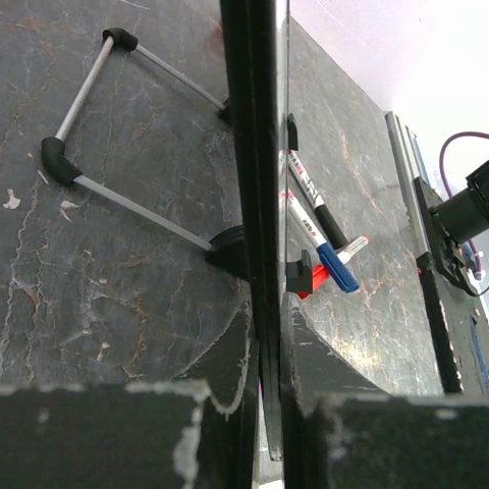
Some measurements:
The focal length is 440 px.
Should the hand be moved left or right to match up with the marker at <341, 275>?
Easy: right.

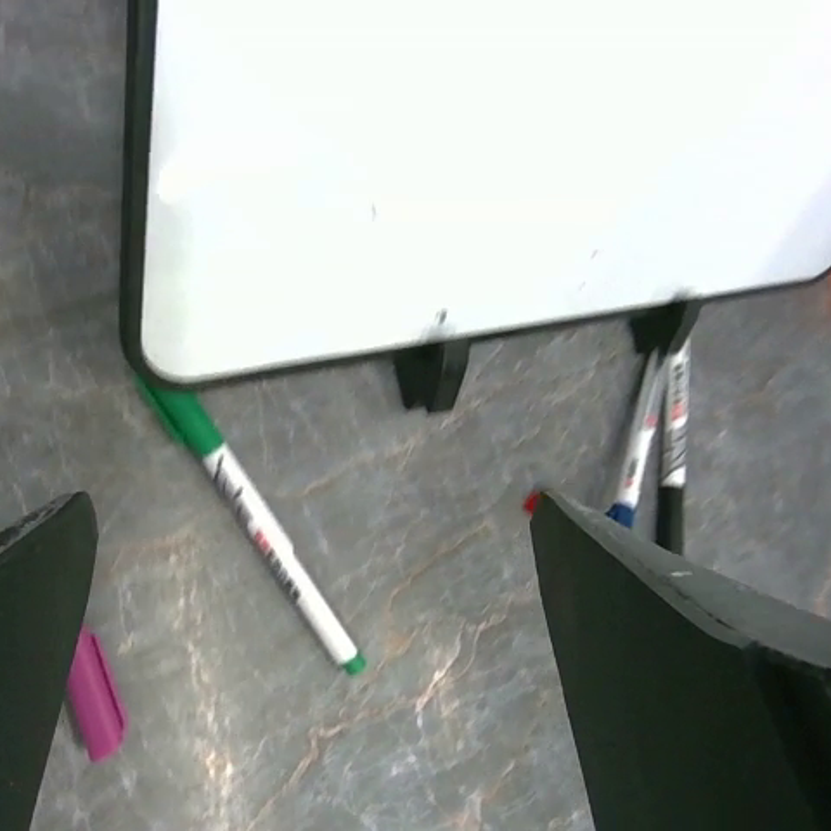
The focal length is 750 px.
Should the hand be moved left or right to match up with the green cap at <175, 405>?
Easy: left.

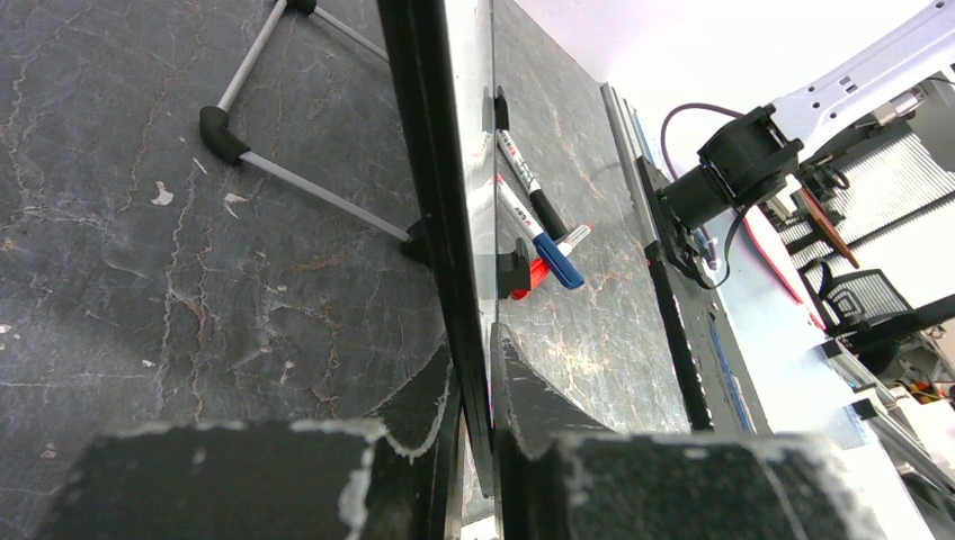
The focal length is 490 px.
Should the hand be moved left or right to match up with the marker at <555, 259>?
Easy: right.

